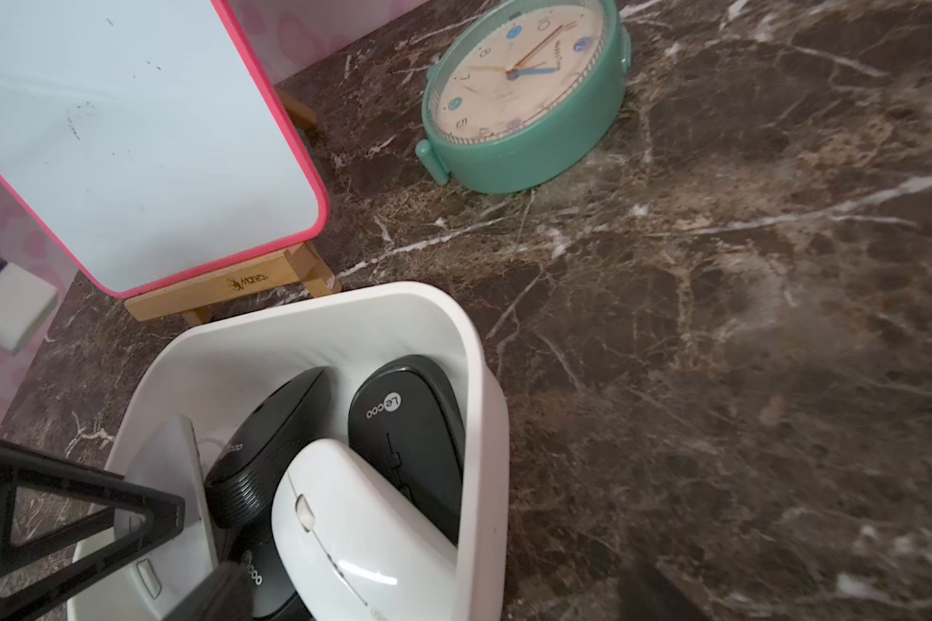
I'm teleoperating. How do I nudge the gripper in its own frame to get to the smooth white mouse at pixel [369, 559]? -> left 23 millimetres, down 58 millimetres, forward 53 millimetres
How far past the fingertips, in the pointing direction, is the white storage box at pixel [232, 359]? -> 187 millimetres
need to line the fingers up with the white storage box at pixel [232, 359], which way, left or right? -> left
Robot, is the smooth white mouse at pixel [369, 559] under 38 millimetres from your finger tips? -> nope
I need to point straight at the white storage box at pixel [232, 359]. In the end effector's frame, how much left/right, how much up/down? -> left 130 millimetres, down 48 millimetres
